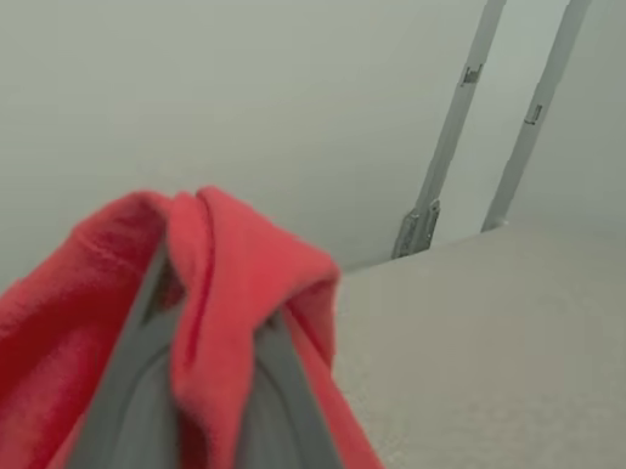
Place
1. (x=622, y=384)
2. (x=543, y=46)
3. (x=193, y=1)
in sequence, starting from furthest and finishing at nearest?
(x=543, y=46)
(x=193, y=1)
(x=622, y=384)

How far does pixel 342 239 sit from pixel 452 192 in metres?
0.273

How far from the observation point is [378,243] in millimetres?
1000

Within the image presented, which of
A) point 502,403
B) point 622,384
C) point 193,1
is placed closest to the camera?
point 502,403

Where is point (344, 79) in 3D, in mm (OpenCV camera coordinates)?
(38, -198, 763)

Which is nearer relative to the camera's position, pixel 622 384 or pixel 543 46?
pixel 622 384

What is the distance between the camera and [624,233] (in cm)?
99.9

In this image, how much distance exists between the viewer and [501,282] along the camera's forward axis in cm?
65.2

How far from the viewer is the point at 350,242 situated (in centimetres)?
94.1

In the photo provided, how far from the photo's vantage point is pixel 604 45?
96.2cm

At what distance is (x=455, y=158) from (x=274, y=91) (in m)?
0.452

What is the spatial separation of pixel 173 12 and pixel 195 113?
112 millimetres

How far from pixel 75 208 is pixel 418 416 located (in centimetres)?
37.5

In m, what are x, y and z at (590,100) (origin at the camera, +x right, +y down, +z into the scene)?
(0.429, -0.213, 0.998)

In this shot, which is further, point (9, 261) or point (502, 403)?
point (9, 261)

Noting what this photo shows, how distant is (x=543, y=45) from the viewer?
3.536 feet

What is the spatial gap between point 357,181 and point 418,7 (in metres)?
0.249

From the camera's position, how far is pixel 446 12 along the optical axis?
0.845 m

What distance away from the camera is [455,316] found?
0.564 m

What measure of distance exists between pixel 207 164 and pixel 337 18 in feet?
0.766

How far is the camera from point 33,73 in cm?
47.8

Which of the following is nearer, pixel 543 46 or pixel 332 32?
pixel 332 32

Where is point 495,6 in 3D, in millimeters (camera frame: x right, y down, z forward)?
(268, -340, 919)
